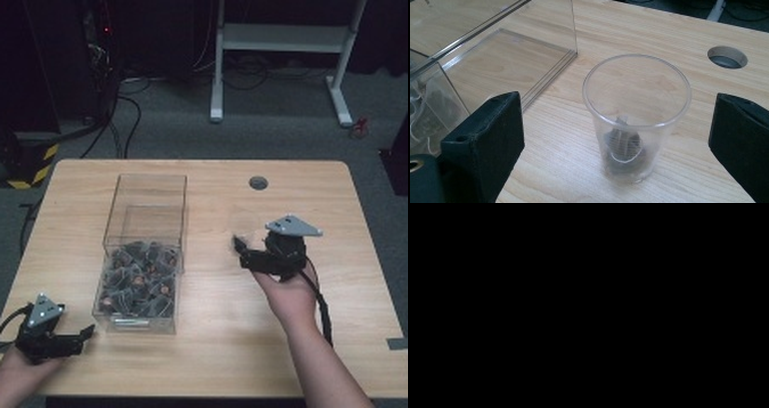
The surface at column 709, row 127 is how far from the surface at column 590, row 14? About 26.9cm
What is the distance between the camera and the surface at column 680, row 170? About 22.0cm
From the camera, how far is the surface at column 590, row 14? About 41.6cm
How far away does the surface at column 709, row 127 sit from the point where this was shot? About 25.0cm
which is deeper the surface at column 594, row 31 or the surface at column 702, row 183 The surface at column 594, row 31
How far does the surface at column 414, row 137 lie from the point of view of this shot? About 18.5cm
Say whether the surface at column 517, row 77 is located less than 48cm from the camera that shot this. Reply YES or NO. YES
